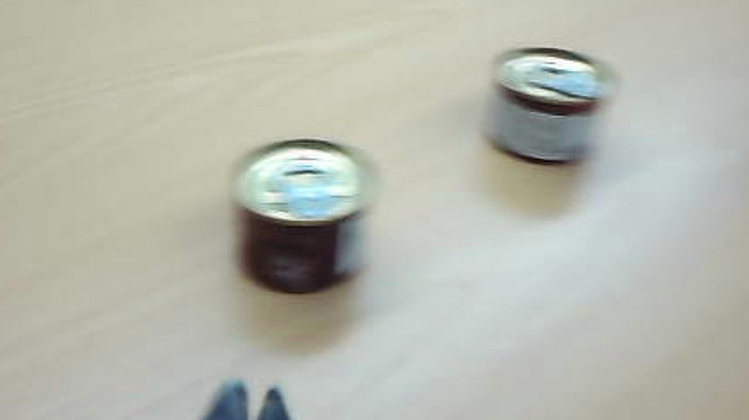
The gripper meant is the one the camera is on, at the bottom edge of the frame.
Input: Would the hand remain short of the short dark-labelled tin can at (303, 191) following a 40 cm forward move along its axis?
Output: No
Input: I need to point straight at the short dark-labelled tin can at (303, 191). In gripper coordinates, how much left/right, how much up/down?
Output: Left: 0.4 cm; down: 10.6 cm
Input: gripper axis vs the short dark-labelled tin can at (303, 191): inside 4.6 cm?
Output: No
